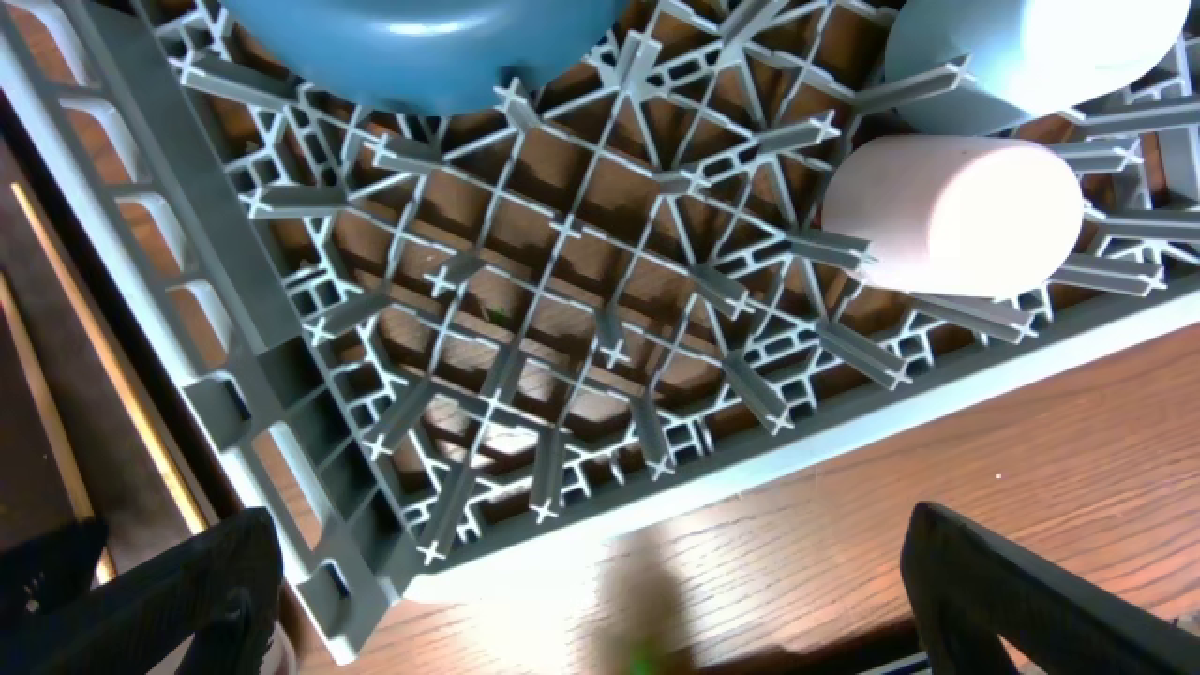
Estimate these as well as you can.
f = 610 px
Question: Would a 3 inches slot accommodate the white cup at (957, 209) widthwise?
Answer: yes

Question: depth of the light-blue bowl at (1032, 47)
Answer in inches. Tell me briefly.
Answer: Estimated at 8.3 inches.

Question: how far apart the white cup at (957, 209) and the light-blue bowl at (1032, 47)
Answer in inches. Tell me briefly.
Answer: Roughly 2.4 inches in a straight line.

